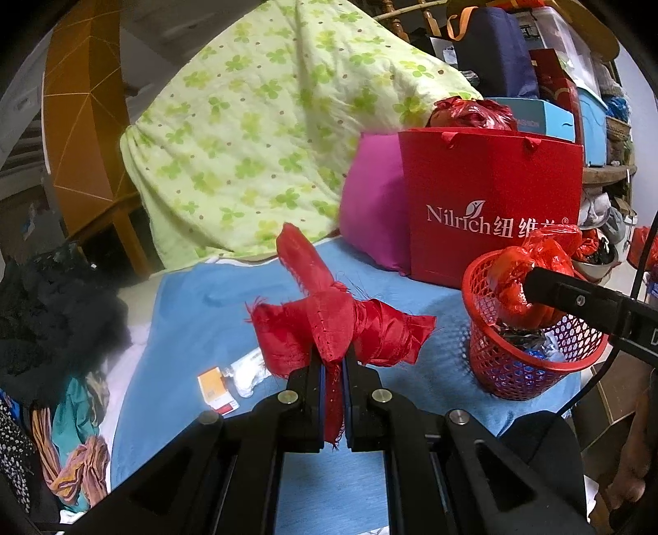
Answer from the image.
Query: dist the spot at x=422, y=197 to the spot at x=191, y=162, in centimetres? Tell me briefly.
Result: 98.4 cm
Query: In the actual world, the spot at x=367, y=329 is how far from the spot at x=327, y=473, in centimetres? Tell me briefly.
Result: Looks like 25.3 cm.
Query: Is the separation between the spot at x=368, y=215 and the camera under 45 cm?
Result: nope
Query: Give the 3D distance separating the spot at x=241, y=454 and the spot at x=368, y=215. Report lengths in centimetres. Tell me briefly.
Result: That's roughly 60.5 cm.
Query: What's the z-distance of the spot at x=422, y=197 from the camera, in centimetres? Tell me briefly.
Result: 42.4 cm from the camera.
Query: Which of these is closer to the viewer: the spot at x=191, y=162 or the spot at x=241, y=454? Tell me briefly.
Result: the spot at x=241, y=454
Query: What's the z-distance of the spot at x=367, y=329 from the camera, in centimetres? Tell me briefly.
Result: About 13.2 cm.
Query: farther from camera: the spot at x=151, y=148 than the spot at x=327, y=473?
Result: yep
